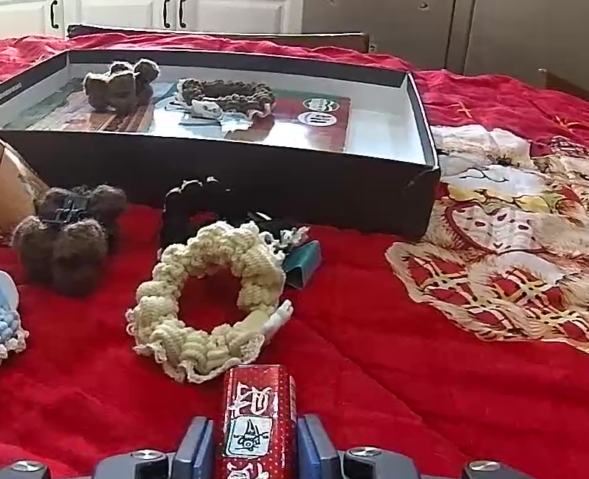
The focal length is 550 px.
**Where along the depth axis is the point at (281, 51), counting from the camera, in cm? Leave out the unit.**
61.8

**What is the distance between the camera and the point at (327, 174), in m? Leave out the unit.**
0.278

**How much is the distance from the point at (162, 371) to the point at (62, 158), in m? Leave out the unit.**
0.159

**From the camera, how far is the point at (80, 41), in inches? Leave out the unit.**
25.6

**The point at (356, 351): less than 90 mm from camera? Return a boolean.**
false

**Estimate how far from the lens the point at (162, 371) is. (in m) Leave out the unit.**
0.193

